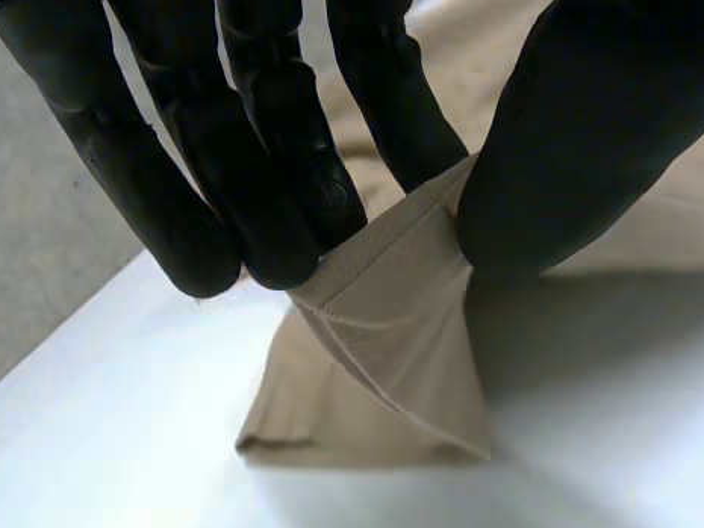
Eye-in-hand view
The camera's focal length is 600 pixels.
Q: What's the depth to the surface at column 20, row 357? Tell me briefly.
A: Roughly 63.3 centimeters from the viewpoint.
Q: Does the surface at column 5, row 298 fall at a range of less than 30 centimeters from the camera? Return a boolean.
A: false
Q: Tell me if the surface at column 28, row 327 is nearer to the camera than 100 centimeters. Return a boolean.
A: true
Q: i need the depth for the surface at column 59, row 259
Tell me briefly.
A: Depth: 63.6 centimeters.
